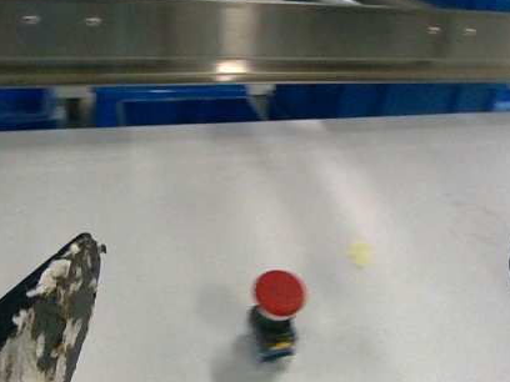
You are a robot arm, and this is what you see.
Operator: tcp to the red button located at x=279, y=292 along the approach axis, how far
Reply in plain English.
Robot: The fingertips would draw even with the red button located at x=279, y=292 after a forward move of 177mm.
